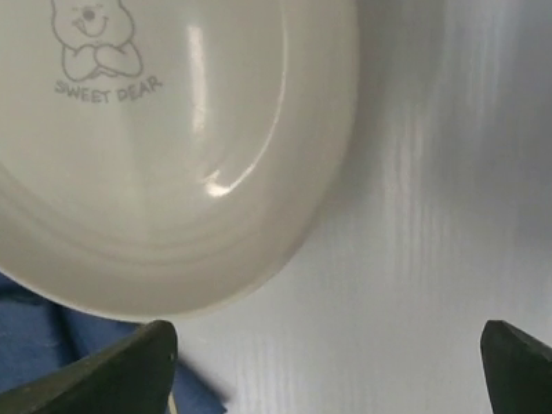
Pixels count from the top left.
the surface at (268, 62) camera range	17.0 cm
excess range of the surface at (7, 246) relative to the surface at (468, 229)	8.7 cm
estimated depth of the surface at (342, 257)	18.5 cm
distance from camera to the surface at (341, 402)	20.9 cm
the surface at (447, 381) vs the surface at (272, 400) closest	the surface at (447, 381)
3D distance between the surface at (268, 62) and the surface at (272, 400)	13.8 cm
